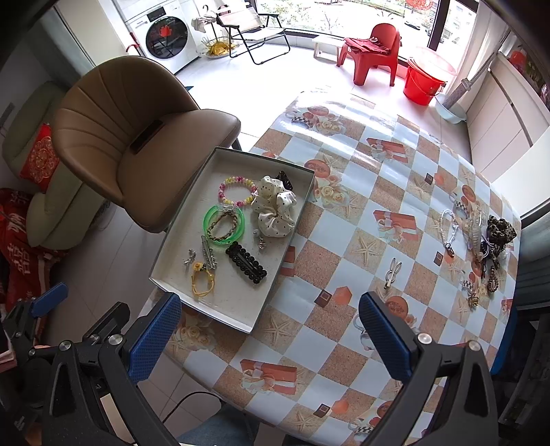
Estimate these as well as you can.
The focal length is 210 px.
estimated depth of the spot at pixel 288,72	134.7 cm
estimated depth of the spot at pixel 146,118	67.6 cm
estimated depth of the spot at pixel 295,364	29.6 cm
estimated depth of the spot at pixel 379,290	31.5 cm
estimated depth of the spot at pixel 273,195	34.6 cm
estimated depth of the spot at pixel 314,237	35.7 cm
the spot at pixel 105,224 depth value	110.4 cm
